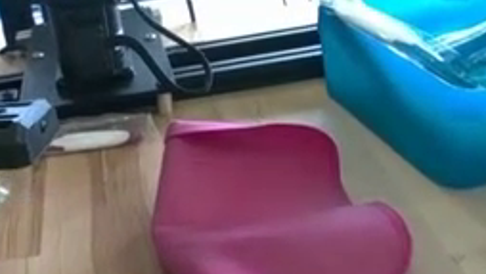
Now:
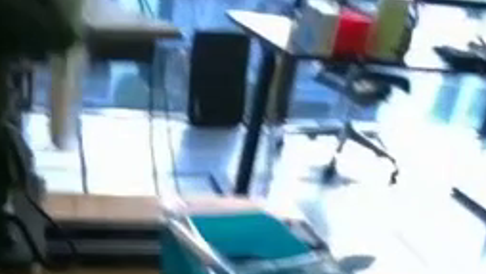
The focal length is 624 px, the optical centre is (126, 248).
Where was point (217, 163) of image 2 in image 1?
hidden
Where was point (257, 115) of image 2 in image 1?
out of view
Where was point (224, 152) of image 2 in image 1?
out of view
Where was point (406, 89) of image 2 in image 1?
out of view
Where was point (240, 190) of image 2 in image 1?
hidden
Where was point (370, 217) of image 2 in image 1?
out of view
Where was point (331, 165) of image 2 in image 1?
out of view
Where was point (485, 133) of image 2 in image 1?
out of view
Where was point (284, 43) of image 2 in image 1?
out of view
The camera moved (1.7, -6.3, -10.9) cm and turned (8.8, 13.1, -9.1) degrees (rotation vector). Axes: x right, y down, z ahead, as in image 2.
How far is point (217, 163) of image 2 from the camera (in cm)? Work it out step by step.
Same point in image 1: hidden, so can't triangulate
Depth by eye ≈ 322.2 cm
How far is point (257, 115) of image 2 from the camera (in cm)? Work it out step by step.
Same point in image 1: out of view, so can't triangulate
Depth by eye ≈ 273.0 cm
